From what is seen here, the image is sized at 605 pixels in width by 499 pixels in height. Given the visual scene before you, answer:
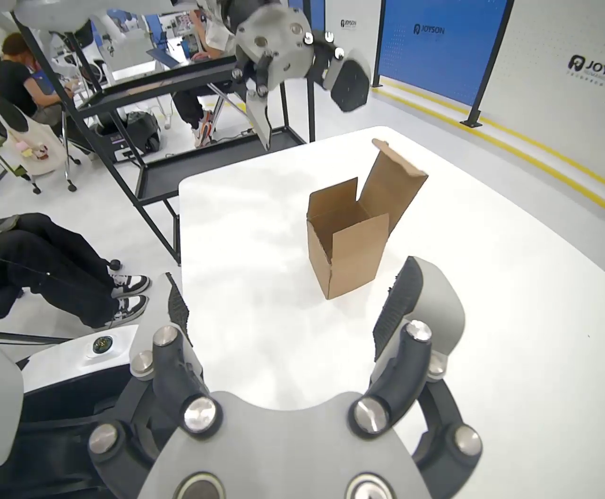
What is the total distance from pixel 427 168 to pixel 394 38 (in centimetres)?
264.1

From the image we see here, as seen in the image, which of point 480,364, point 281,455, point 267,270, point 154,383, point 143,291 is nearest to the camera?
point 281,455

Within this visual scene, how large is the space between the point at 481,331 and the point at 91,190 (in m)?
2.326

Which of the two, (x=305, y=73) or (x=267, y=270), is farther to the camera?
(x=267, y=270)

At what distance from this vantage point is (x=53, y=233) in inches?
29.44

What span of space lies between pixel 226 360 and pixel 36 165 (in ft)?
7.758

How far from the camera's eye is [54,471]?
0.434 meters

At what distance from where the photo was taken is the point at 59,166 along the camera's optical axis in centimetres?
168.6

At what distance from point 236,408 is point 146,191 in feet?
3.539

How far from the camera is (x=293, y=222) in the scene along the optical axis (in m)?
0.427

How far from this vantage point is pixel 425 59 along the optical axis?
6.416ft

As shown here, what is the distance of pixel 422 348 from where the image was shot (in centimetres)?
7.0

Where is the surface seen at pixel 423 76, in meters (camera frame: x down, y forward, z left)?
(-1.650, 2.047, -1.296)

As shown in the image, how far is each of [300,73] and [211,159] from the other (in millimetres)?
890

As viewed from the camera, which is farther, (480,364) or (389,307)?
(480,364)

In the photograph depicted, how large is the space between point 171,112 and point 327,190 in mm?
3147

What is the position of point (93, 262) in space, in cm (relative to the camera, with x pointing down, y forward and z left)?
(5.7, 86.7, 75.2)

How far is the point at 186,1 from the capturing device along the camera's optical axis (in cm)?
22.4

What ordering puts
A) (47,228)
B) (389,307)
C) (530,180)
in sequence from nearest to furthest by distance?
(389,307), (47,228), (530,180)

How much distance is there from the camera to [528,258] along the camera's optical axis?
32.0 centimetres

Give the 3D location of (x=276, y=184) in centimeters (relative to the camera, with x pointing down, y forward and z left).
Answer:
(-13.8, 51.2, 3.1)

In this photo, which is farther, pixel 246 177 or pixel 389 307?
pixel 246 177

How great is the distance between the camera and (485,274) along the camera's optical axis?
12.27 inches
